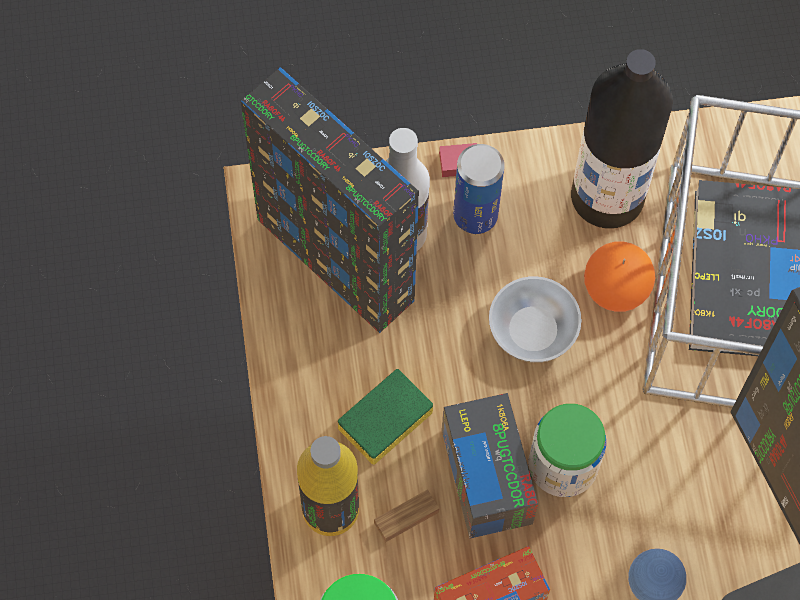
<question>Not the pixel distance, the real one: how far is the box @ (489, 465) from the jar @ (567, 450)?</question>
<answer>~0.09 metres.</answer>
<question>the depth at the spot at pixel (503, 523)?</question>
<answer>~2.04 metres.</answer>
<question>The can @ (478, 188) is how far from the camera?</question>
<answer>~2.09 metres.</answer>
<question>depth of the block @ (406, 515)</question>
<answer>~2.06 metres.</answer>
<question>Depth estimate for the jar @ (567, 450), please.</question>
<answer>~2.00 metres.</answer>
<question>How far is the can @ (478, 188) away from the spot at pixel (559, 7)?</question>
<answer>~1.18 metres.</answer>
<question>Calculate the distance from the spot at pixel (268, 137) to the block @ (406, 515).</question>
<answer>~0.44 metres.</answer>
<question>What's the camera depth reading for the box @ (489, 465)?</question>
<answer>~2.02 metres.</answer>
